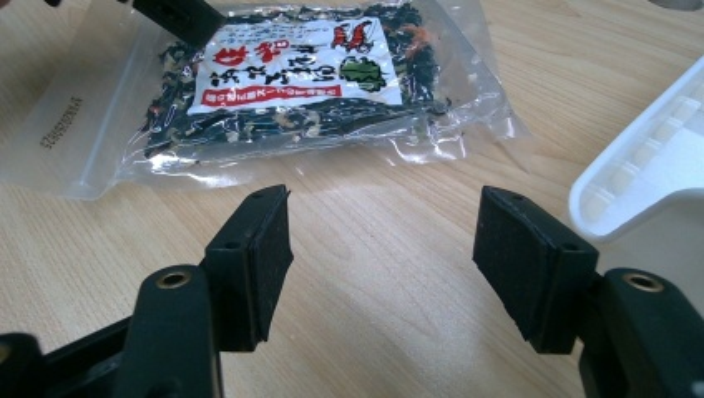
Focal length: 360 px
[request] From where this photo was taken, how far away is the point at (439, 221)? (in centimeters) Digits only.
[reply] 17.3
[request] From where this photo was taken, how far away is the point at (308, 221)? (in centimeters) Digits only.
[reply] 17.2
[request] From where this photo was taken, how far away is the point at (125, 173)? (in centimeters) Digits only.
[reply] 18.9
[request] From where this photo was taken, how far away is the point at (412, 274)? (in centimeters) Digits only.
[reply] 15.7
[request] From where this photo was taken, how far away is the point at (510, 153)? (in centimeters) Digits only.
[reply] 20.0
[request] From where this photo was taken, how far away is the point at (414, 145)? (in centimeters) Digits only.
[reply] 20.2
